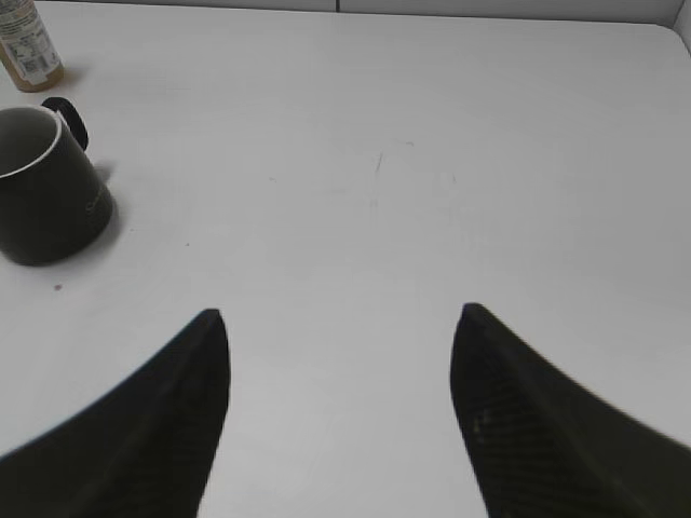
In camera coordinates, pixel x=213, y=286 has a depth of 0.39 m.
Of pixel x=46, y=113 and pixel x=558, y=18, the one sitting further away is pixel x=558, y=18.
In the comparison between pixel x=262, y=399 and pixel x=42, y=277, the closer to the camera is pixel x=262, y=399.
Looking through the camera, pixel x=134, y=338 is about 0.37 m away.
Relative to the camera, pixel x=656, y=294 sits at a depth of 0.38 m.
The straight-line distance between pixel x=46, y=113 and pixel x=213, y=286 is 0.17 m.
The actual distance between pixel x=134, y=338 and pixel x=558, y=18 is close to 0.57 m.
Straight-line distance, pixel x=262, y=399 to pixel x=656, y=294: 0.28 m.
